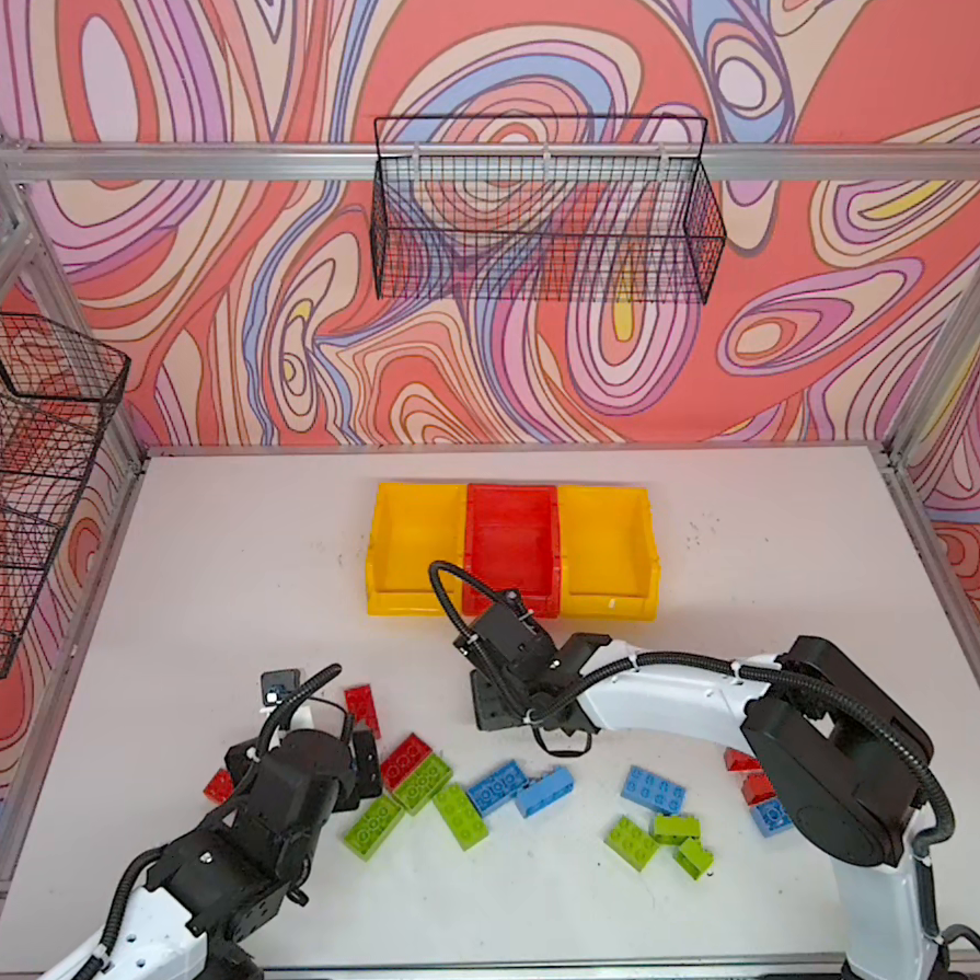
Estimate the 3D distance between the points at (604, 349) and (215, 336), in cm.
55.8
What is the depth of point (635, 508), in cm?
109.3
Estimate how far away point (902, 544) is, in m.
1.15
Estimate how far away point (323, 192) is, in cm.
98.4
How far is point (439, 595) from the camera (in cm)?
76.5
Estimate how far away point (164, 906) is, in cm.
55.5
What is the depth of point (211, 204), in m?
0.99
